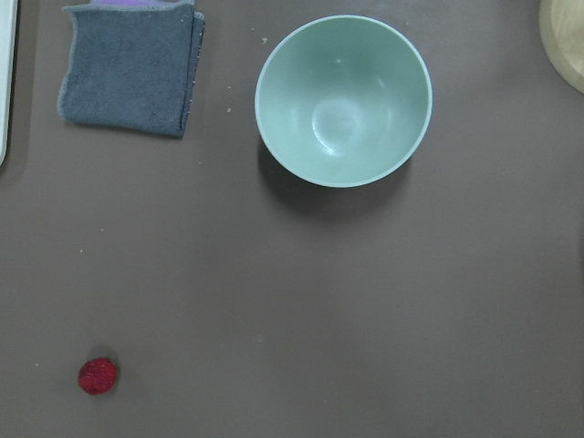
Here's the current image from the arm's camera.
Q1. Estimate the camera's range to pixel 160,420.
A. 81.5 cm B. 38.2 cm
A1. B

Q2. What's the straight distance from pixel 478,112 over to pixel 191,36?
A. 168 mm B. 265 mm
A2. B

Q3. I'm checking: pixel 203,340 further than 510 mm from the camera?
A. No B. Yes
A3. A

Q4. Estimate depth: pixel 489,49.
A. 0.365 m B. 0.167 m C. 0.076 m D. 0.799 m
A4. A

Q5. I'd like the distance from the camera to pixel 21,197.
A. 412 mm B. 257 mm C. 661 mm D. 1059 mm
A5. A

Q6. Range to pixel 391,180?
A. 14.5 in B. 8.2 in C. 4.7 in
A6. A

